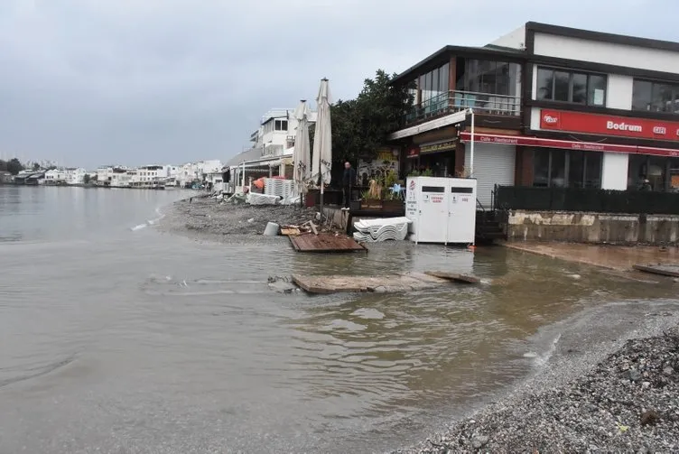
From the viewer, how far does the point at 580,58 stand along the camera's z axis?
73.2ft

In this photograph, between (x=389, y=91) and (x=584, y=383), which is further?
(x=389, y=91)

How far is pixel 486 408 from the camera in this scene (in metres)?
4.34

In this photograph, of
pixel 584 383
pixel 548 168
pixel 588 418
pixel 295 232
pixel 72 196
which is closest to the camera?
pixel 588 418

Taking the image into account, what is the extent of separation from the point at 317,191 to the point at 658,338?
17.3 metres

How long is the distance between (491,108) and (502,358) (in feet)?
57.5

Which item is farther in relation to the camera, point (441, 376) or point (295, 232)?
point (295, 232)

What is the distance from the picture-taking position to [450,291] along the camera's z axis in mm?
9047

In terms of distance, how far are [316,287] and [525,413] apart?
15.7 ft

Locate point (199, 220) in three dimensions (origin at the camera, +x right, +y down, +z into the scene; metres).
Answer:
(-6.26, -0.28, 22.75)

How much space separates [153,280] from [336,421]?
246 inches

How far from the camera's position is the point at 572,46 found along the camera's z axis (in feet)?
72.8

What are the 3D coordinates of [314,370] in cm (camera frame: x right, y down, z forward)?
(-25, 146, 521)

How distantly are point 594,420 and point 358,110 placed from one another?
2235 centimetres

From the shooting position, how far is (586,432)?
12.2 ft

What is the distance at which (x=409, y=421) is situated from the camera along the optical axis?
4.19 m

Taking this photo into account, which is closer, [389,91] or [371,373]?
[371,373]

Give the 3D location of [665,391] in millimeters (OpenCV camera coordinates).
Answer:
(2772, 1396, 4336)

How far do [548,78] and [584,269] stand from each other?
12.6 m

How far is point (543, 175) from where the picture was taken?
22438mm

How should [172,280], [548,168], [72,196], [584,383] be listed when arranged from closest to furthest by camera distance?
[584,383]
[172,280]
[548,168]
[72,196]

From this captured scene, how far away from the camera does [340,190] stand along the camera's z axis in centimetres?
2117

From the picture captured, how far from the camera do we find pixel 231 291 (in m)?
8.61
